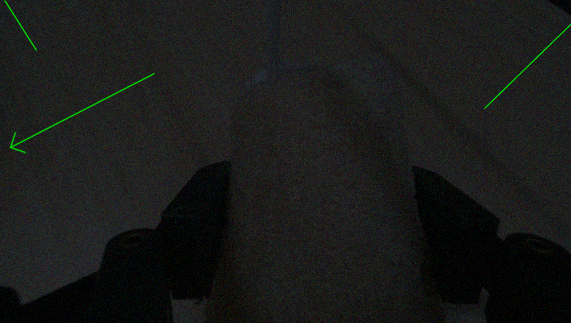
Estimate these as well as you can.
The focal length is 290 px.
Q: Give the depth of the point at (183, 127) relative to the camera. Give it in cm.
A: 18.5
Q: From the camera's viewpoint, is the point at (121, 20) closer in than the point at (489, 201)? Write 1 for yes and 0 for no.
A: 0
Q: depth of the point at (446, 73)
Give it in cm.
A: 21.8
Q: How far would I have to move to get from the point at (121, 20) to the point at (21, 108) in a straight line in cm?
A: 9.4
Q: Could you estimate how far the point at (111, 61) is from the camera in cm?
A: 20.6
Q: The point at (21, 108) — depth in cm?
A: 18.5
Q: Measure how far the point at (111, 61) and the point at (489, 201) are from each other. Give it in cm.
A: 26.5
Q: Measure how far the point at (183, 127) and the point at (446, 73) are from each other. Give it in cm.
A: 19.3
